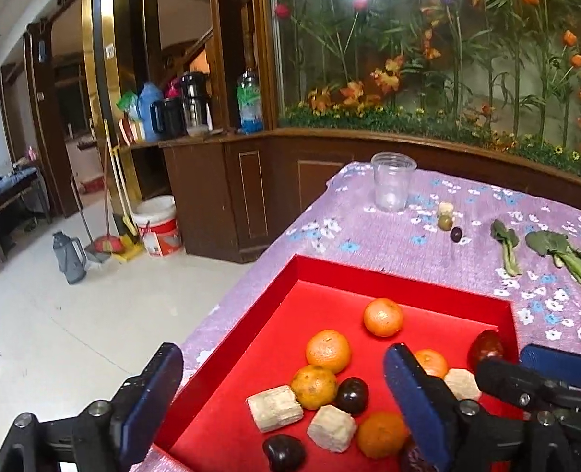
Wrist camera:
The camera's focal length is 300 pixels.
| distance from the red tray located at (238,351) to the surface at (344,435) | 4.5 in. |
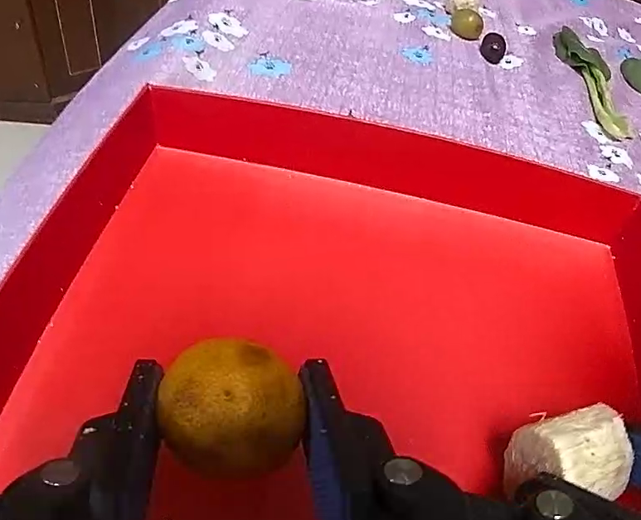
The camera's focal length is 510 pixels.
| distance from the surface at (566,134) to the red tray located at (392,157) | 5.9 in. |
